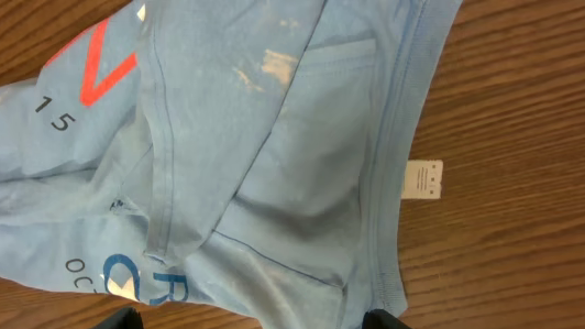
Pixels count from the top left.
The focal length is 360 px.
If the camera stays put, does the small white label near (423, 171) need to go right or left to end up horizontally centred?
Left

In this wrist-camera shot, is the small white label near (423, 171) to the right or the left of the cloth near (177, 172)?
Right

